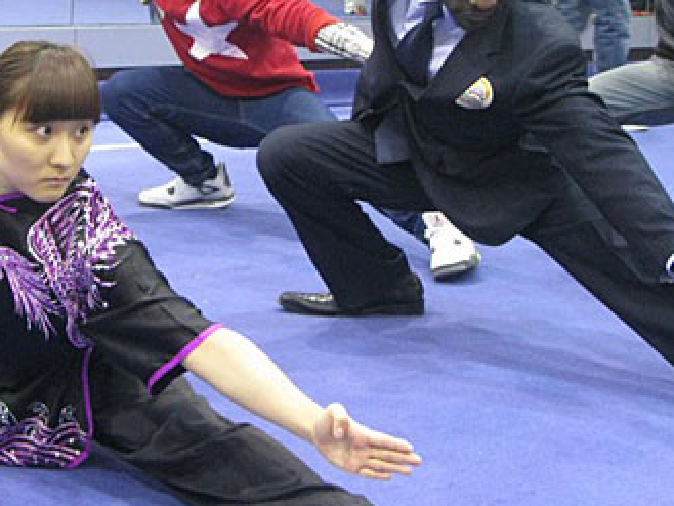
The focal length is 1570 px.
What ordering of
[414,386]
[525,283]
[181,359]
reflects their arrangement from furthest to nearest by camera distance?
[525,283]
[414,386]
[181,359]

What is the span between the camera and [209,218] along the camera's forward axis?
197 inches

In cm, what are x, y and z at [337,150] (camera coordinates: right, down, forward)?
(0, -24, 374)

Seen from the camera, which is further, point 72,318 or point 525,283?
point 525,283

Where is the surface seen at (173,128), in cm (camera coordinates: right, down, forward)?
(-51, -39, 491)

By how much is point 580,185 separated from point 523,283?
1.14 metres

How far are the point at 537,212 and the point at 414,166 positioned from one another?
13.5 inches

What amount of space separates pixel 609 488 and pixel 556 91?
2.83ft

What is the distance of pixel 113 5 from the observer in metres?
7.82

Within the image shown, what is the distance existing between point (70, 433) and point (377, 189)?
1.18m

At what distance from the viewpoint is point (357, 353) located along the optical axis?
3637 mm

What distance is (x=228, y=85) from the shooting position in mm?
4744

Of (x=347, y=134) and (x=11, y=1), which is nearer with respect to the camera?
(x=347, y=134)

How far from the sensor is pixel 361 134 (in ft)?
12.3

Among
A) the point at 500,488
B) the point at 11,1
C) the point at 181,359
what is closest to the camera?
the point at 181,359

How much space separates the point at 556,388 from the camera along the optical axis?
11.3 feet

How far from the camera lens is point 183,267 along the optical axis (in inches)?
171

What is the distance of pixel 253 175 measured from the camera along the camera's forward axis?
5.73 meters

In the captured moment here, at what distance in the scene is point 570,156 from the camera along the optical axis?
3239mm

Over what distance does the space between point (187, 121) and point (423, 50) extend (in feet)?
5.03

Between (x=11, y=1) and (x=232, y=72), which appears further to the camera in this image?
(x=11, y=1)

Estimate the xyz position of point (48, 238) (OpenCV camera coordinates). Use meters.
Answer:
(-0.46, -0.02, 2.52)

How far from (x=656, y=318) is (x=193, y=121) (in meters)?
1.96
